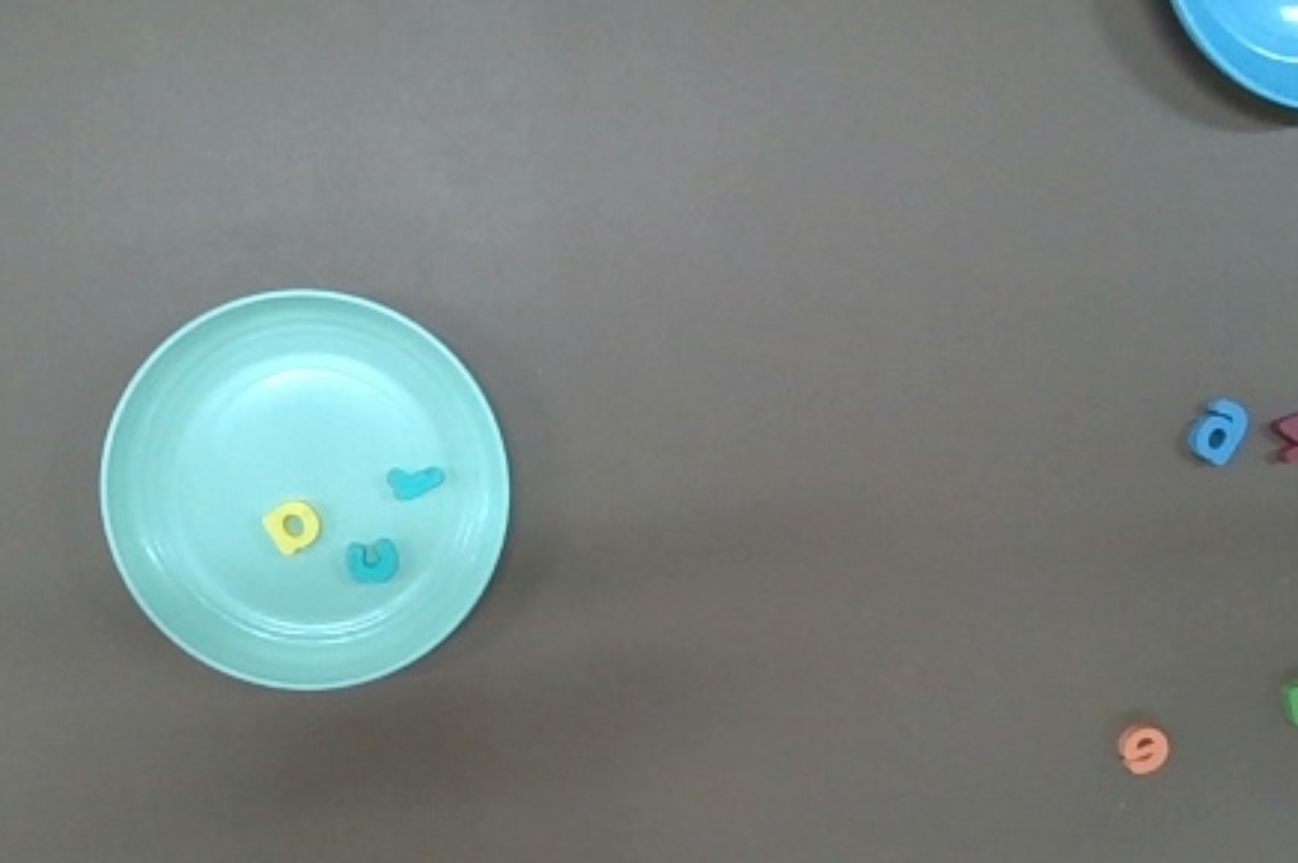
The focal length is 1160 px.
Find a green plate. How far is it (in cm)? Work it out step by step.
Pixel: (290, 397)
Opposite edges: (102, 491), (507, 491)
Size in pixels = 507 − 102 = 405 px
Actual size ≈ 19.6 cm
Distance from the camera = focal length × actual size ÷ size in pixels = 1160 × 19.6 ÷ 405 = 56.1 cm
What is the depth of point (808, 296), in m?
0.596
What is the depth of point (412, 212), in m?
0.577
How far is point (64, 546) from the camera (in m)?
0.585
